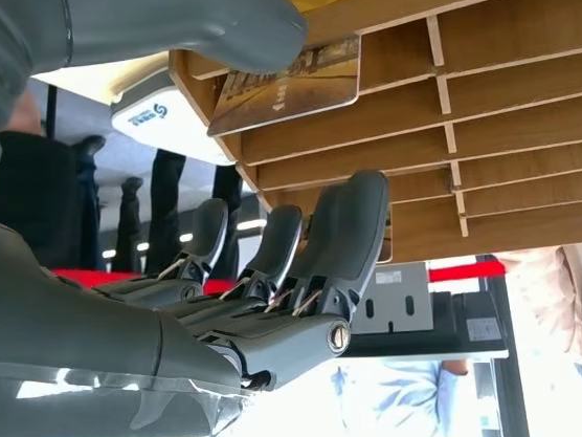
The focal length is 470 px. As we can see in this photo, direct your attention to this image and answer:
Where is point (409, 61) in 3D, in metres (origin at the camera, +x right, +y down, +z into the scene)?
(0.055, -0.073, 0.213)

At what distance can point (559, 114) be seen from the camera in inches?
9.55

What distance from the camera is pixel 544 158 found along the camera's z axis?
262 mm

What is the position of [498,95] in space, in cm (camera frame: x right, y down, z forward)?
(10.3, -6.0, 22.6)

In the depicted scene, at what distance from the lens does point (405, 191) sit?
29.6 cm

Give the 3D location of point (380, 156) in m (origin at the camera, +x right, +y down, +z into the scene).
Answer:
(0.052, -0.036, 0.269)

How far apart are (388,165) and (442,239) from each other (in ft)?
0.329

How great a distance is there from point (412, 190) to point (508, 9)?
0.120 metres

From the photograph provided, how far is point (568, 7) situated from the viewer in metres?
0.195

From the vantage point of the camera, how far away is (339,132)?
0.253 meters

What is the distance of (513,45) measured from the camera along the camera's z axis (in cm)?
20.1

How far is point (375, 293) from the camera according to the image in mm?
1490

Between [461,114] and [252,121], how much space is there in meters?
0.113

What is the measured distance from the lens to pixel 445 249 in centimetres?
33.7

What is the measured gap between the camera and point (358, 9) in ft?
0.642
